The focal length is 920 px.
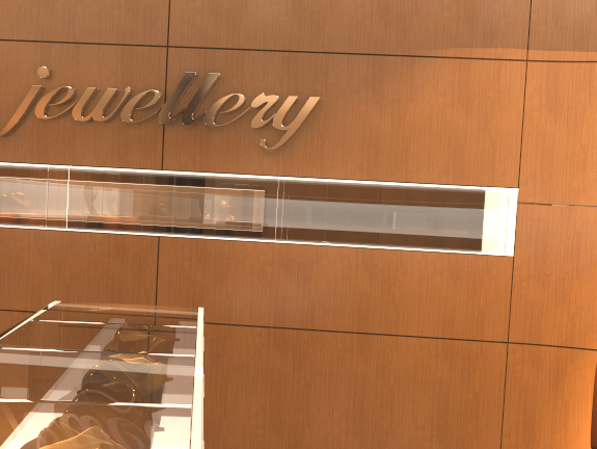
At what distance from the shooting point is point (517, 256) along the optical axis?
547 cm

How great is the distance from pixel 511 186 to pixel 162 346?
334 cm

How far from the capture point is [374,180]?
5534mm

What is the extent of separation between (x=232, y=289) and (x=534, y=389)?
1.91m

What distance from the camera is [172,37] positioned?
18.5 feet

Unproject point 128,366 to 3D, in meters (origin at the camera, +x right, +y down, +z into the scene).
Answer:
(-0.42, 0.35, 2.26)

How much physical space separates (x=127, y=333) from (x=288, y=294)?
276cm

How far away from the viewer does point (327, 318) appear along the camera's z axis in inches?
219

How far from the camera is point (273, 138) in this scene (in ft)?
18.3

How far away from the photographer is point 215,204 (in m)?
5.62

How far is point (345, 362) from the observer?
555 cm

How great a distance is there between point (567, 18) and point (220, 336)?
2780 millimetres

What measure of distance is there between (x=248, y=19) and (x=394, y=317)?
6.53 feet

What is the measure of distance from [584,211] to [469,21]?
1299 mm

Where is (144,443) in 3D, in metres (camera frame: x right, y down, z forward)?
(-0.26, 0.37, 1.52)

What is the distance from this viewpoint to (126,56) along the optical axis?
223 inches

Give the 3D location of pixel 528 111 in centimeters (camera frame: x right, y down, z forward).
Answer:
(135, -66, 546)

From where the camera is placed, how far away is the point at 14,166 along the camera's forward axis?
18.8ft
